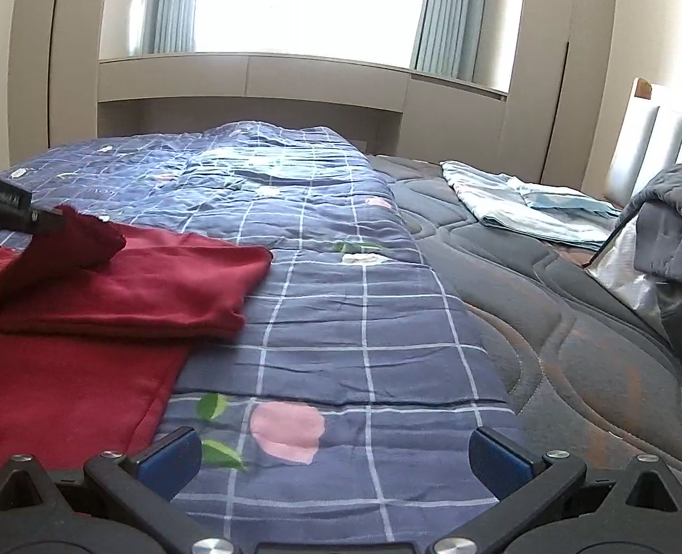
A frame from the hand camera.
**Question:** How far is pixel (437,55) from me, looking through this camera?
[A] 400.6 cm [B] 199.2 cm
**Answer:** B

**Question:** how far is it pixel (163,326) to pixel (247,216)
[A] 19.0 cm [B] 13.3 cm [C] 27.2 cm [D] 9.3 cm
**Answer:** C

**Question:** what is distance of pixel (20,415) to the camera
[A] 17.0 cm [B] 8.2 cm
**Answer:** A

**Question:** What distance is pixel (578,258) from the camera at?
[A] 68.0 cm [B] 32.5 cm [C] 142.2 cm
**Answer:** A

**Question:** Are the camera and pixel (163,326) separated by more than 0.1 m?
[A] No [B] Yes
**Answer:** B

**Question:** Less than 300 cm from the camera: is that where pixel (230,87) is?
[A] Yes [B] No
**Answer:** A

